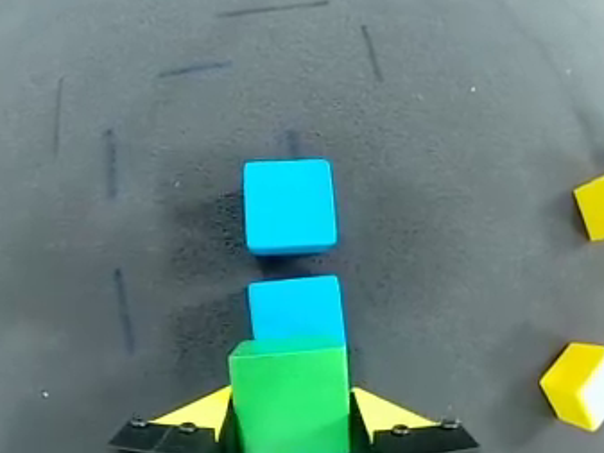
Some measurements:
If you sort the yellow cube located at x=585, y=385 and the green cube located at x=289, y=384 by x ascending, which is at index 0, the yellow cube located at x=585, y=385 or the green cube located at x=289, y=384?
=> The green cube.
Suppose the blue cube located at x=289, y=201 stays put and the yellow cube located at x=585, y=385 gets nudged toward it. Seen from the camera, does the yellow cube located at x=585, y=385 slide left or right?
=> Left.
